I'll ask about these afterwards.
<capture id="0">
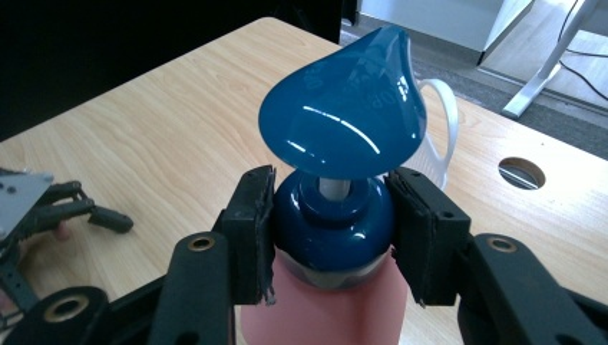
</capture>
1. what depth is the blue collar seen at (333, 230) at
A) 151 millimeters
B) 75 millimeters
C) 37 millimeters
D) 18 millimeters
B
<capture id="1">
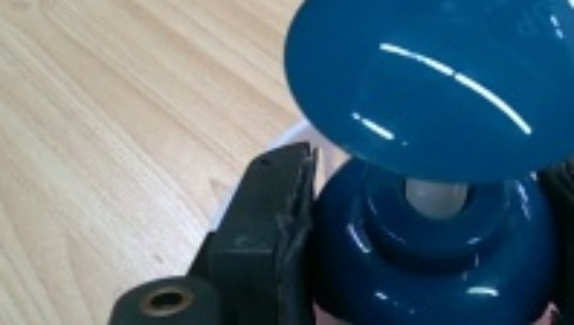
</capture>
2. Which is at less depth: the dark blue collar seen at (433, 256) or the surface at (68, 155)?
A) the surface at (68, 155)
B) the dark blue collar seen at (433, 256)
B
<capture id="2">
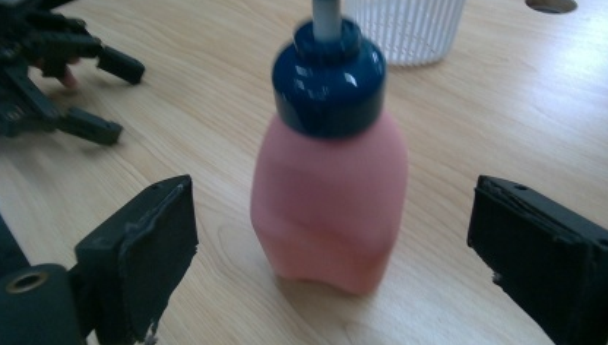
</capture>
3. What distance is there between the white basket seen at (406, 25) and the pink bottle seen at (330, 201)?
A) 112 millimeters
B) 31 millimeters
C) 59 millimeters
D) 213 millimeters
D
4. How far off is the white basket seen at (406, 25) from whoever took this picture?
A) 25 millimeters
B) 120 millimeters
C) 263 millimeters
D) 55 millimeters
C
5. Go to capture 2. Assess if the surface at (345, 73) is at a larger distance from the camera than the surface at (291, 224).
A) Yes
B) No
B
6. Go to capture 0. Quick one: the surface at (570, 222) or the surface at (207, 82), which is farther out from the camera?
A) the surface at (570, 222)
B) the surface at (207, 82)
B
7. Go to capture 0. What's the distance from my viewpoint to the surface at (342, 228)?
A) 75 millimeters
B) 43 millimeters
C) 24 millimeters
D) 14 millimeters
A
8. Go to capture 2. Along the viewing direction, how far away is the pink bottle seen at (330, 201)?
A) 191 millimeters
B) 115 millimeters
B
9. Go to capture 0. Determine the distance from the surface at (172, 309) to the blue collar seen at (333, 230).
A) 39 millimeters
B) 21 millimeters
A
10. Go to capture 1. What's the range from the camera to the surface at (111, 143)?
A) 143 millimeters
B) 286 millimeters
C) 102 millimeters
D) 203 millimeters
B
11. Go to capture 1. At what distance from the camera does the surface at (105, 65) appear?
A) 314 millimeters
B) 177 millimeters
A
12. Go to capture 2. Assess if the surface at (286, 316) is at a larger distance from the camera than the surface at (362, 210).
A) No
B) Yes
B
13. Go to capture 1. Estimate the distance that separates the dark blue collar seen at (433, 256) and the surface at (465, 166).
15 millimeters
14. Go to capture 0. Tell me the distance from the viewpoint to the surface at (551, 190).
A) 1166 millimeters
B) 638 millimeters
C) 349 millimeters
C
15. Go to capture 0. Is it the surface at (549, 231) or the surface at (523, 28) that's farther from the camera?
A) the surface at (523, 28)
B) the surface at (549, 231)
A
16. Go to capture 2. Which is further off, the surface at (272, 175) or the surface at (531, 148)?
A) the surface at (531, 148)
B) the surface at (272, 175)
A
